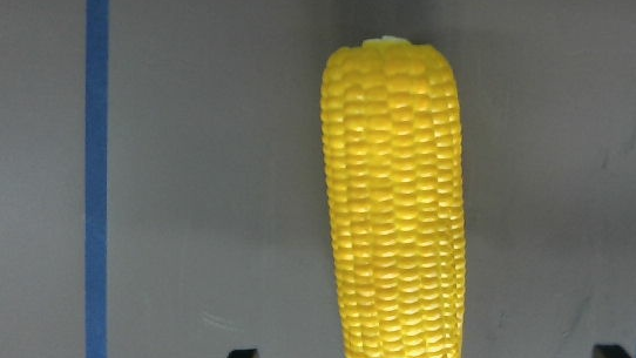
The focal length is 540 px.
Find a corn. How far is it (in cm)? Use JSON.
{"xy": [390, 103], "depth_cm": 17.7}
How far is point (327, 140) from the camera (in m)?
0.189
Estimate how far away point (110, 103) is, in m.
0.229
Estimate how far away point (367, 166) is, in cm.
18.0
